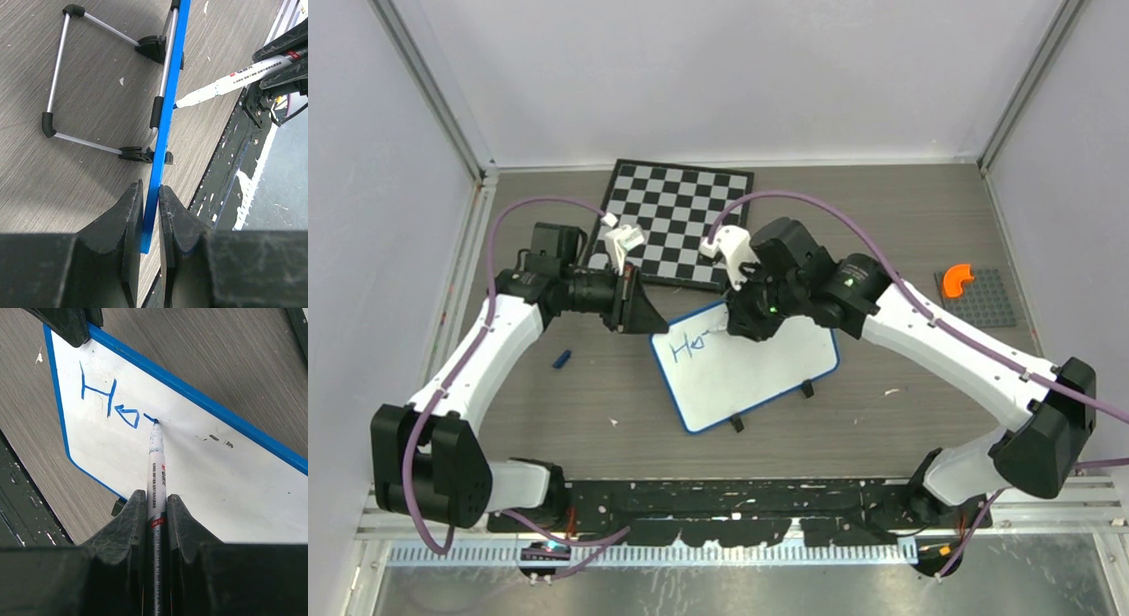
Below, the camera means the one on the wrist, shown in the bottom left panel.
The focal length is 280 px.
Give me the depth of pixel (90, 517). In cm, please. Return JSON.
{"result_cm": 37}
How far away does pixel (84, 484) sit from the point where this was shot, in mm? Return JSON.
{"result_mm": 367}
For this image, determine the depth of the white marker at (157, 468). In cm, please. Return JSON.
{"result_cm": 15}
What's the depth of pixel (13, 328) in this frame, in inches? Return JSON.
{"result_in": 14}
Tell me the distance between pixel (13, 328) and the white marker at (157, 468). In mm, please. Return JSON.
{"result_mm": 331}
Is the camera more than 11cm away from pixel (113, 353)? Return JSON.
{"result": true}
